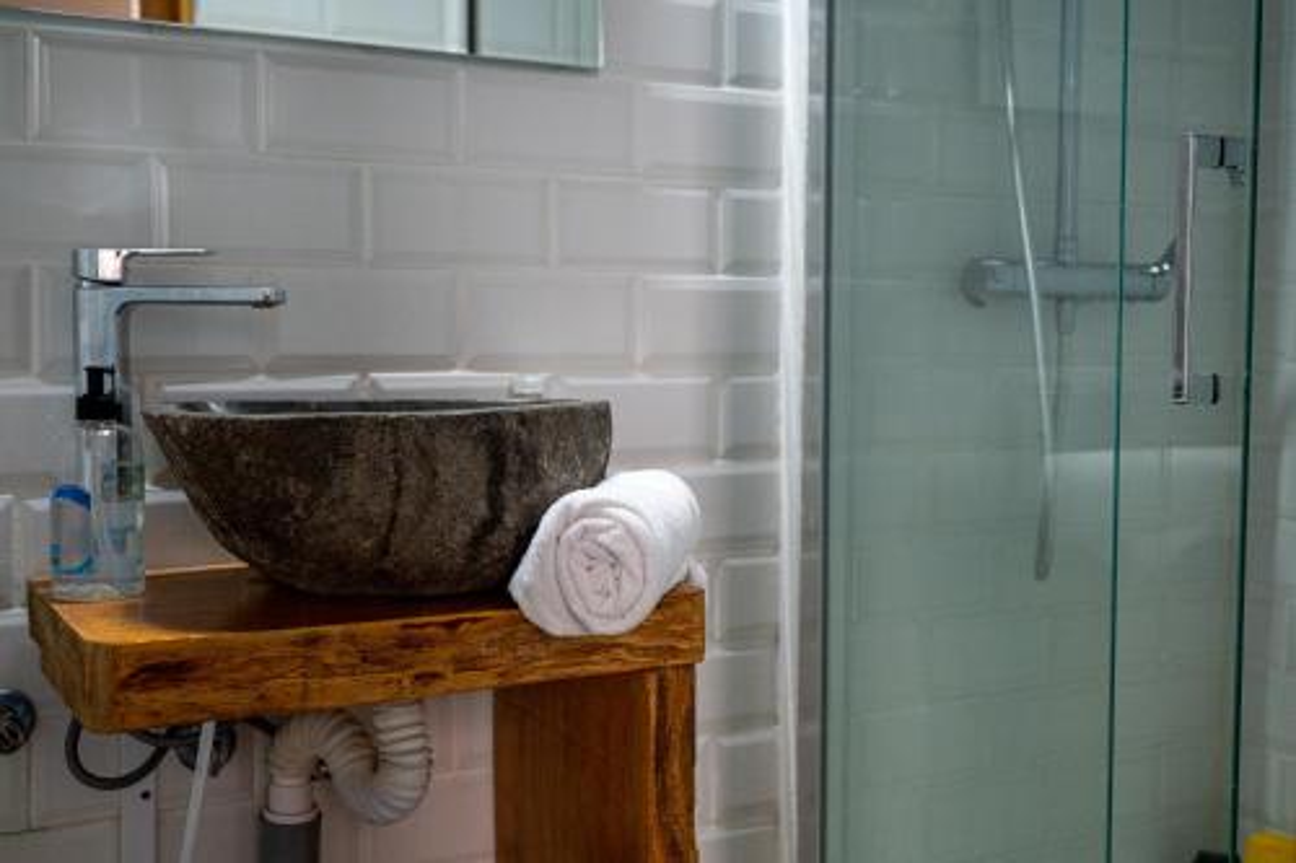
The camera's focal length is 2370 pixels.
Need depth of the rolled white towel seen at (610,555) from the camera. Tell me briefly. About 169 cm.
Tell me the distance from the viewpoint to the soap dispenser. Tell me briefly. I'd say 177 cm.
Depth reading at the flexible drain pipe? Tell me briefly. Roughly 191 cm.
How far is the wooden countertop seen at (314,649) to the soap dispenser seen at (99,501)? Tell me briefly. Around 24 cm, point to point.
